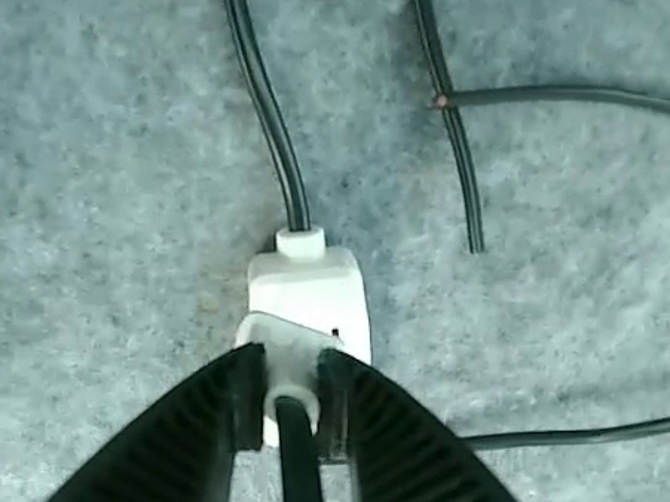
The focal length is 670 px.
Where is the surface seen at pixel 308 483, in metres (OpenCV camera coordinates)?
(-0.004, 0.035, 0.101)

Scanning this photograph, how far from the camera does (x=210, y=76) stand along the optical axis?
0.15 meters

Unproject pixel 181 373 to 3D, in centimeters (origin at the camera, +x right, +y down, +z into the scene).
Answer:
(-4.2, 3.3, 18.3)

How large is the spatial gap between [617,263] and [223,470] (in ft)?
0.44

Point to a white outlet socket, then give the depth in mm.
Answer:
[308,282], 159 mm

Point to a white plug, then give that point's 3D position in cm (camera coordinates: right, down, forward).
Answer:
[287, 349], at (-1.0, 2.0, 13.6)

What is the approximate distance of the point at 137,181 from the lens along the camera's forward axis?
0.16m

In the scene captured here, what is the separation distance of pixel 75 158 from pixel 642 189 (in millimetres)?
147

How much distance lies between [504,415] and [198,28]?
5.51 inches

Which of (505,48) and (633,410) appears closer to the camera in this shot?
(505,48)

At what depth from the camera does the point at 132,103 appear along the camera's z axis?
0.15 meters

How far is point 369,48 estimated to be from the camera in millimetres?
158

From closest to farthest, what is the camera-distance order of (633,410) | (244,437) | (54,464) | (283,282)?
(244,437) < (283,282) < (54,464) < (633,410)

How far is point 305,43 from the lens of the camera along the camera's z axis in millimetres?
156

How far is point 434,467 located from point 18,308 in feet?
0.39

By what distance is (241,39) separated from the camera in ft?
0.49

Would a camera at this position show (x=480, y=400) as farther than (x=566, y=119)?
Yes

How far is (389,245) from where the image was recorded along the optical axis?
178mm

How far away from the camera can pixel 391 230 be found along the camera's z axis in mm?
177
